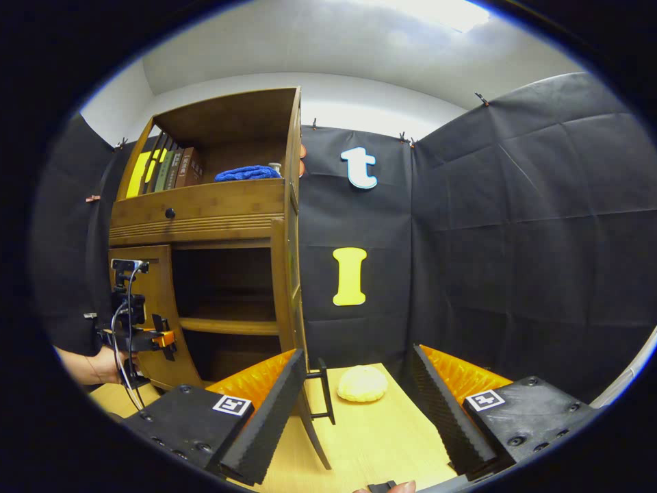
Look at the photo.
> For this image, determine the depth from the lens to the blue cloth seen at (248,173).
Estimated at 0.535 m.
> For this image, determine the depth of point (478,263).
Estimated at 0.687 m.
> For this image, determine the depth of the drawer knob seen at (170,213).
Estimated at 0.409 m.
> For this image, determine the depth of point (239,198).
Estimated at 0.453 m.
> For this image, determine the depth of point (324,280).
Estimated at 0.983 m.
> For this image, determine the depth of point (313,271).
Estimated at 0.975 m.
